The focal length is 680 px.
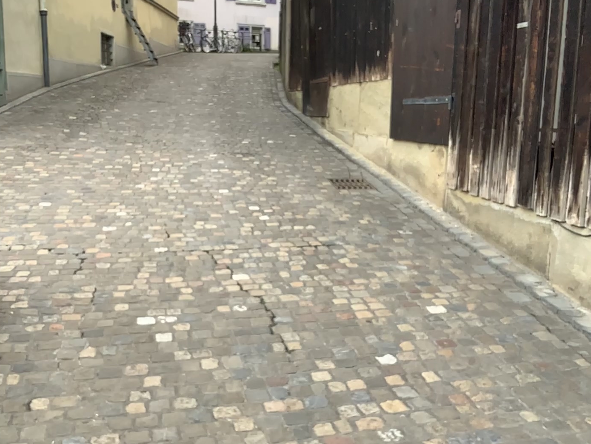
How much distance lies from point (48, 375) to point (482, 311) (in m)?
2.27

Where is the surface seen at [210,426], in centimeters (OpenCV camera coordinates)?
(-32, 78, 259)

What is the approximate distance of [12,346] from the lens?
3.13 metres

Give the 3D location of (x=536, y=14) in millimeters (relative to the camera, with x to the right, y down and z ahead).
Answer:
(1471, -1266, 4235)

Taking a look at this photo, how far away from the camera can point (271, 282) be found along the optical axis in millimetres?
4081

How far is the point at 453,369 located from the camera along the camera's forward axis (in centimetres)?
311

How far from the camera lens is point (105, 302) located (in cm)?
369

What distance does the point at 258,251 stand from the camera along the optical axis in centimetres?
464

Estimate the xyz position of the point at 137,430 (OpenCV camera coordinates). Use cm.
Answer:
(-59, 78, 254)

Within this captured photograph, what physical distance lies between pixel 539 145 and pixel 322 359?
2021 mm

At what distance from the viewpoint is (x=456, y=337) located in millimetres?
3440

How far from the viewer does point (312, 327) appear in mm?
3499

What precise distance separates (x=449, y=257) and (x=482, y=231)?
0.49 metres

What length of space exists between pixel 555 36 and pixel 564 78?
11.3 inches

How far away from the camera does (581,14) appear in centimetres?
375

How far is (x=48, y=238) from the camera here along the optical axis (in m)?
4.65
